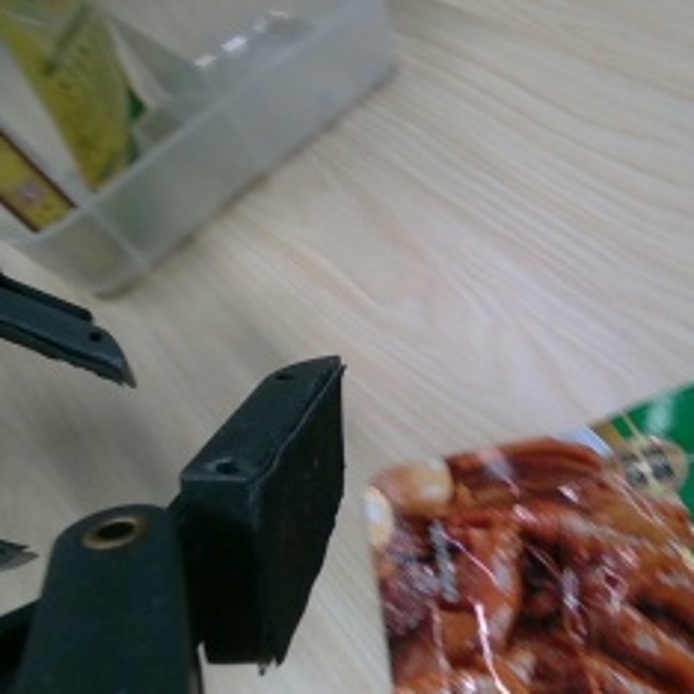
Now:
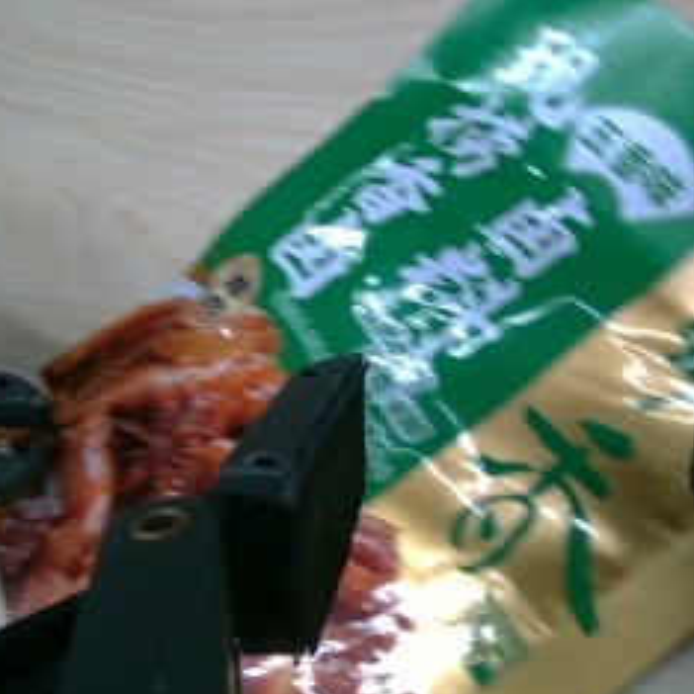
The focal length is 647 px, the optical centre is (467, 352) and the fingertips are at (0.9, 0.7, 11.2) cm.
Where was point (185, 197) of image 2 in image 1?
[597, 353]
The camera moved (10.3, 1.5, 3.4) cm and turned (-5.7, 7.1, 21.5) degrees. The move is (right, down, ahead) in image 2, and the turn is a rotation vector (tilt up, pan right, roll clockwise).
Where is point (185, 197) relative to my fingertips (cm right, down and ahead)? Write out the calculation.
Match in image 1: (597, 353)
Lens distortion: small
Corrected for the turn = (597, 353) rotated by (5.7, -7.1, -21.5) degrees = (497, 258)
Shift in x = 497 - 185 = 312 px
Pixels from centre = 497 - 467 = 30 px
Depth = (focal length * move right - pixels from centre * move ahead) / shift = (647 * 10.3 - 30 * 3.4) / 312 = (6664.1 - 102) / 312 = 6562.1 / 312 = 21.0 cm
Right of the camera = (x - centre x) * depth / focal length = (185 - 467) * 21.0 / 647 = -9.2 cm
Down from the camera = (y - centre y) * depth / focal length = (197 - 352) * 21.0 / 647 = -5.0 cm
Offset = (right, down, depth) - fingertips = (-9.2, -5.0, 21.0) - (0.9, 0.7, 11.2) = (-10.1, -5.7, 9.8) cm
Would the fingertips close on that exact spot? no
